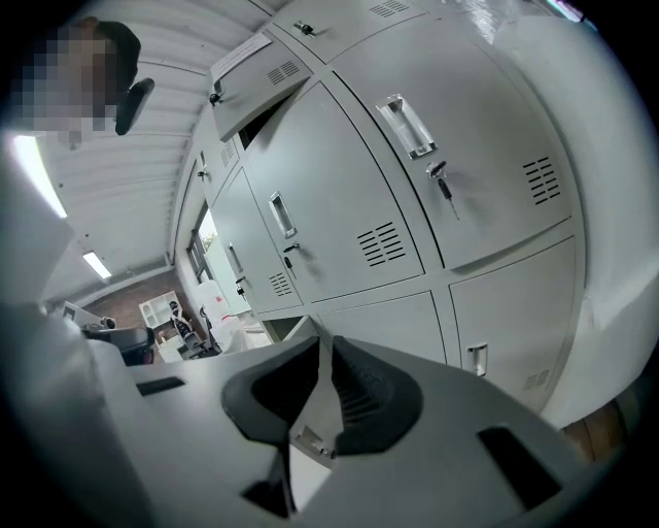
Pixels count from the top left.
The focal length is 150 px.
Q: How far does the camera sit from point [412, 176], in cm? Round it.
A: 20 centimeters
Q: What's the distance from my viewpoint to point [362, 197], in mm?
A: 249 millimeters
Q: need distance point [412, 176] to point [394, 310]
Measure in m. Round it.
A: 0.23 meters
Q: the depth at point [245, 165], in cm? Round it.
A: 36 centimeters
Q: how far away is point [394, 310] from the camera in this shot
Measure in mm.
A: 279 millimeters
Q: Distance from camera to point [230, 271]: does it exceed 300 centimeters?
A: no
